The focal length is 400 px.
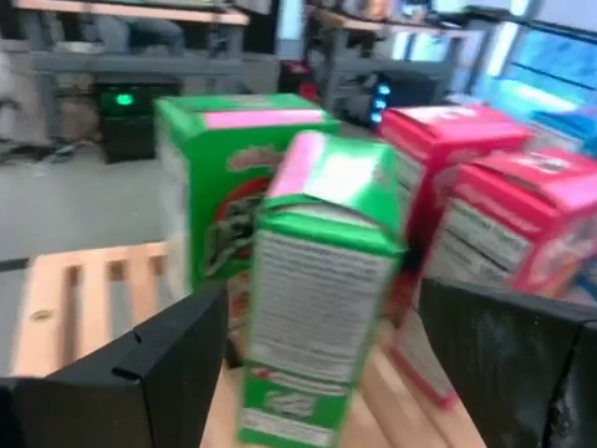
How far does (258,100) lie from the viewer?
180 millimetres

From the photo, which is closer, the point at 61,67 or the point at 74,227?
the point at 74,227

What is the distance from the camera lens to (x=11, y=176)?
176.7cm

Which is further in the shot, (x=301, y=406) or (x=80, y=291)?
(x=80, y=291)

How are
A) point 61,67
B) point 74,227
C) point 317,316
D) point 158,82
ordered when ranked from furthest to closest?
1. point 158,82
2. point 61,67
3. point 74,227
4. point 317,316

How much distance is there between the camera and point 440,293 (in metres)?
0.094

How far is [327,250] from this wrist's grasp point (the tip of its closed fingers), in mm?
14

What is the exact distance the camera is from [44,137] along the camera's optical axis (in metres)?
2.036

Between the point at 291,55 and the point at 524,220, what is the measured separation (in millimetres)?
3024

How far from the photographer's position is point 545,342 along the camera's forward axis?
64 millimetres

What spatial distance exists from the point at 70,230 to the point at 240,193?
1.613m

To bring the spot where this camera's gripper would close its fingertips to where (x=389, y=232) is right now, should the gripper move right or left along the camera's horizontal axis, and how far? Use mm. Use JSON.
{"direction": "right", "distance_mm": 19}

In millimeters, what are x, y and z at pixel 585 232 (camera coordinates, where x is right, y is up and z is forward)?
(114, -3, 162)

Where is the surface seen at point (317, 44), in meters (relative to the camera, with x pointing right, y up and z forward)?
(0.128, 1.213, 2.733)

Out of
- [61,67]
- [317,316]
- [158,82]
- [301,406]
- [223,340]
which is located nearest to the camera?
[223,340]

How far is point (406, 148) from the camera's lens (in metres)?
0.193

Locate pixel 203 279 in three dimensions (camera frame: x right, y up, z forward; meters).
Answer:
(-0.044, -0.026, 0.186)

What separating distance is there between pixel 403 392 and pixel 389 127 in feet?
0.453

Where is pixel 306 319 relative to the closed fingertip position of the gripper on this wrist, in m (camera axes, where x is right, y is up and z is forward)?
(-0.004, -0.010, 0.021)

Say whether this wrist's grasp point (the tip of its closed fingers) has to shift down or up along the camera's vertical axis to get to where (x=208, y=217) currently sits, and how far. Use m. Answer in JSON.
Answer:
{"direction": "up", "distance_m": 0.023}

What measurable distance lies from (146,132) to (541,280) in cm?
211.8

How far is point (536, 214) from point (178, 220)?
5.55 inches

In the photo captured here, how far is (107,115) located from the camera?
190.7 centimetres

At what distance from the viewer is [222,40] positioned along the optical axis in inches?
80.93

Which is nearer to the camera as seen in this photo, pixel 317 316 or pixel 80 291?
pixel 317 316

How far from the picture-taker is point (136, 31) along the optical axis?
1.892m
